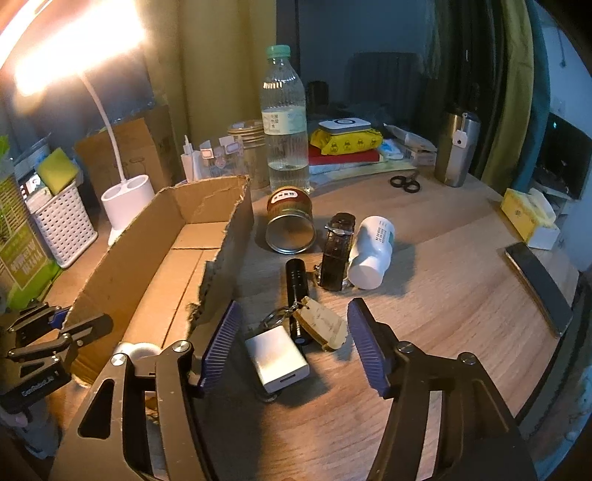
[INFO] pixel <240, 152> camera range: 29.9 cm
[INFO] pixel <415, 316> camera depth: 18.7 cm
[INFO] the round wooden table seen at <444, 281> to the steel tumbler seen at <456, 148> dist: 27.5 cm
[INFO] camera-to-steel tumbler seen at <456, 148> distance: 31.5 cm
